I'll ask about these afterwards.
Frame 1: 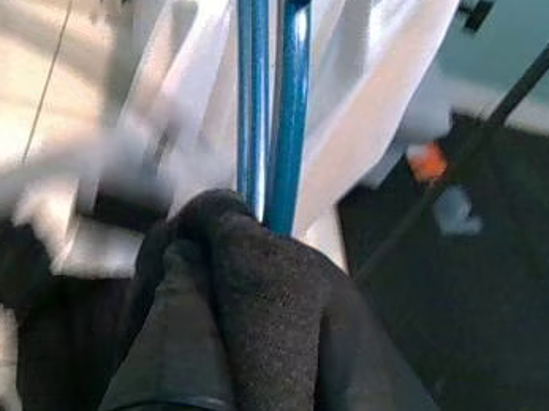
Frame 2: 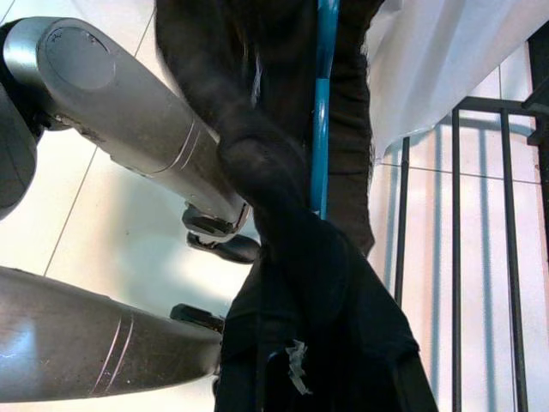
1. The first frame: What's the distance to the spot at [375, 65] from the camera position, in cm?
59.6 centimetres.
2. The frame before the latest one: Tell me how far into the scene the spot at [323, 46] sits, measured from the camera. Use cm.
54.5 centimetres.
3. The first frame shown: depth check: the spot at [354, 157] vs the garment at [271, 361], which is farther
The spot at [354, 157].
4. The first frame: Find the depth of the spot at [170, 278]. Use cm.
8.7 centimetres.
